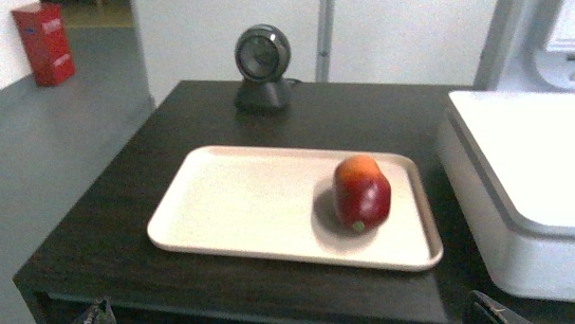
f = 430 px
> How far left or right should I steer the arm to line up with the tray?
0.8 centimeters left.
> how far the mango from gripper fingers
34.9 centimeters.
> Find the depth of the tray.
51.9 centimeters.
